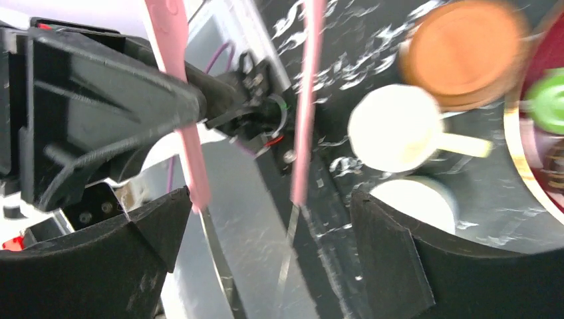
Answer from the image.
I need to know: is pixel x=390, y=70 nearer the camera than pixel x=314, y=106 is? Yep
how much deeper in the frame is pixel x=219, y=112 than pixel x=69, y=58
Report lengths in inches. 8.7 inches
So is pixel x=405, y=197 further from the camera than 30 inches, would you say? Nope
